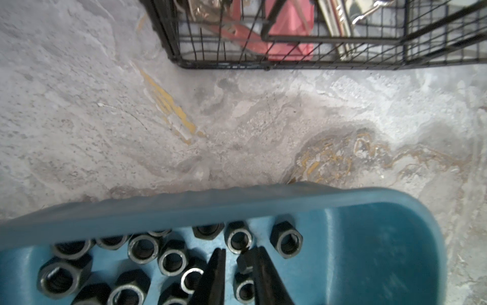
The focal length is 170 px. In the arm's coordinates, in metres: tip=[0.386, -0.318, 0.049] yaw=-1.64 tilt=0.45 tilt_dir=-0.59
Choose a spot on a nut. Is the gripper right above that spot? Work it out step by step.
Nut: pixel (286, 238)
Going straight down, the gripper lands at: (231, 232)
Error right in the image ≈ 0.043 m
Error up in the image ≈ -0.011 m
Image right, in the arm's axes = (cos(yaw), sin(yaw)) = (cos(-1.64), sin(-1.64)) = (-0.069, -0.998)
Image up, in the arm's axes = (-sin(yaw), cos(yaw)) = (0.998, -0.069)
Move = error right × image right + error up × image up = 0.043 × (-0.069, -0.998) + (-0.011) × (0.998, -0.069) = (-0.014, -0.042) m
New position = tip + move = (0.386, -0.318) + (-0.014, -0.042) = (0.372, -0.360) m
Distance to move = √((-0.014)² + (-0.042)²) = 0.044 m
Lined up (within 0.02 m)? 0.044 ≥ 0.02, so no
